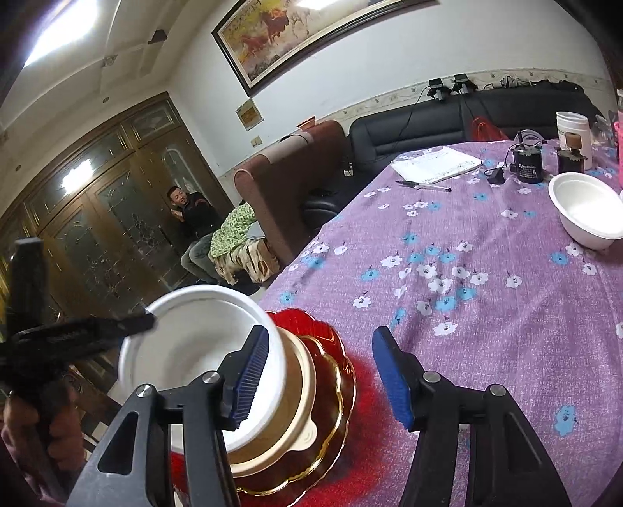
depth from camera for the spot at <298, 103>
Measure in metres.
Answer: 1.71 m
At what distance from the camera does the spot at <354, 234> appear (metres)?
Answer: 0.37 m
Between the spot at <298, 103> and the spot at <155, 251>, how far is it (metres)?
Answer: 2.28 m
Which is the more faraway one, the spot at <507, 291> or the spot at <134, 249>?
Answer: the spot at <134, 249>
